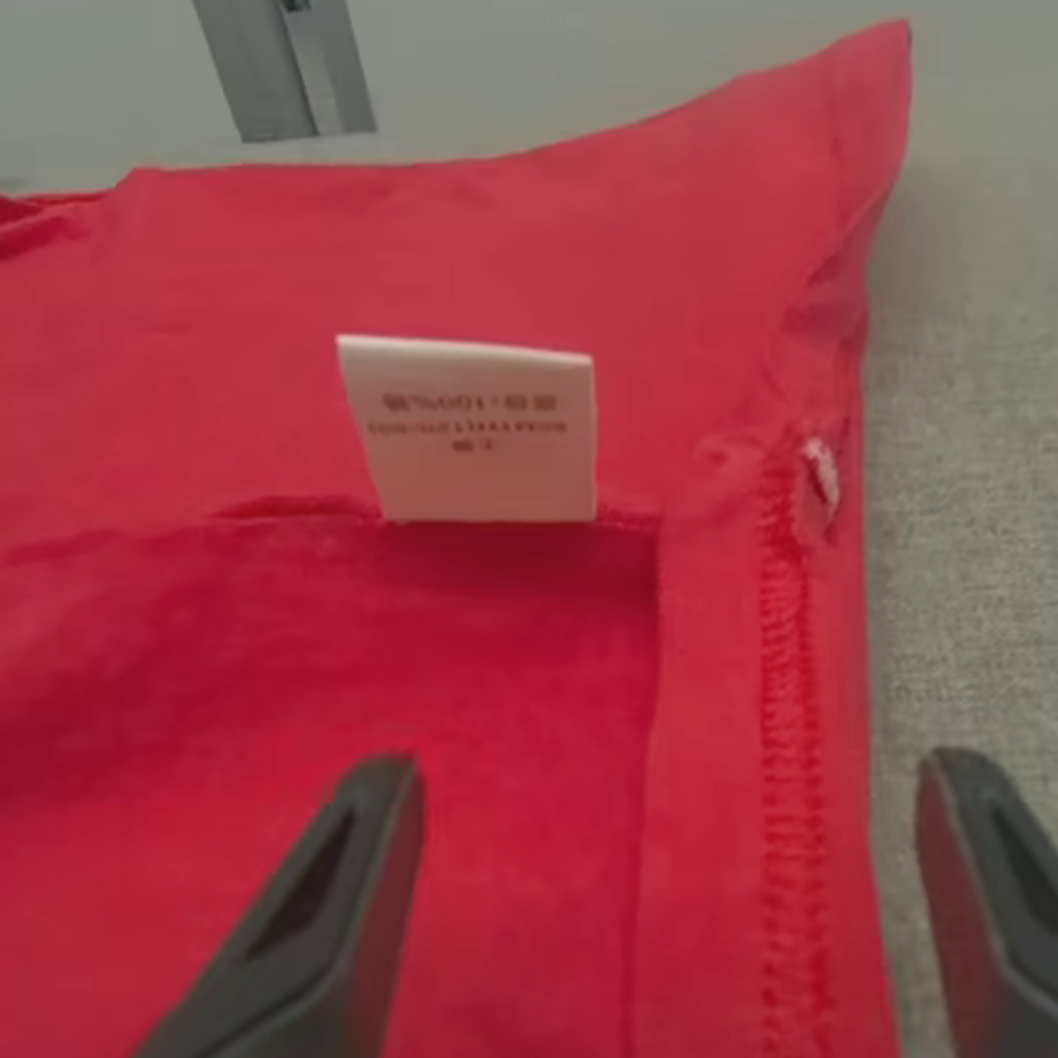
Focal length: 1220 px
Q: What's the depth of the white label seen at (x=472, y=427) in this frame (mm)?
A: about 130 millimeters
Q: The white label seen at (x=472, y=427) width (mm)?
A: about 25 millimeters
